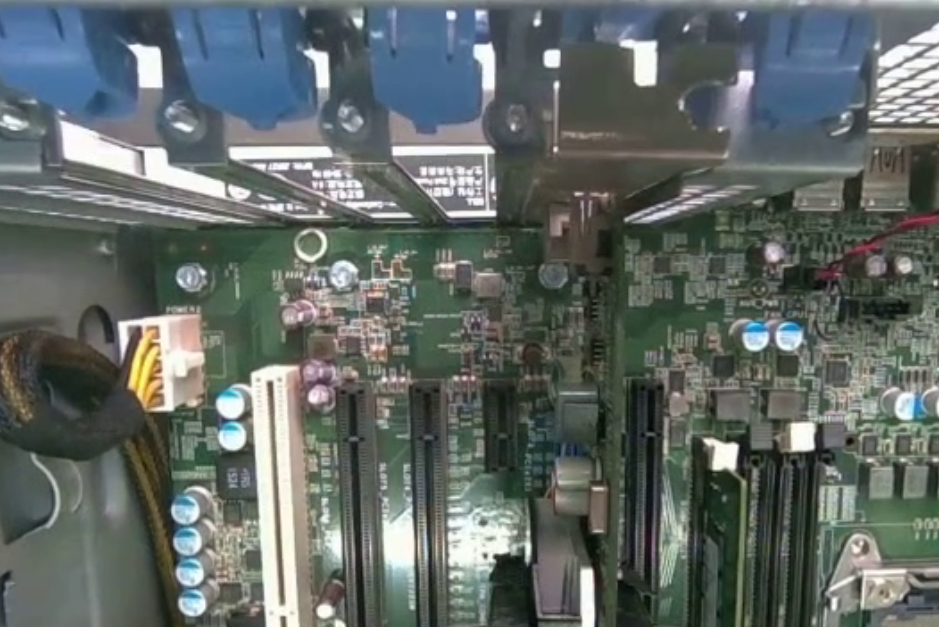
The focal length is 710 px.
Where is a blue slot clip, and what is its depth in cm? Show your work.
Position in the image: (247, 56)
Opposite edges: (186, 72), (307, 60)
Apparent size = √((307 - 186)² + (72 - 60)²) = 122 px
Real size ≈ 1.2 cm
Depth = focal length · real size / apparent size = 710 · 1.2 / 122 = 7.0 cm
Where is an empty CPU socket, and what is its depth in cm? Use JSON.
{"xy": [936, 620], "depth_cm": 21.3}
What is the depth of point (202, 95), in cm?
7.5
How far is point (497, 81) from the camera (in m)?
0.086
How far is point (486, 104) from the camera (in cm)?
8.7
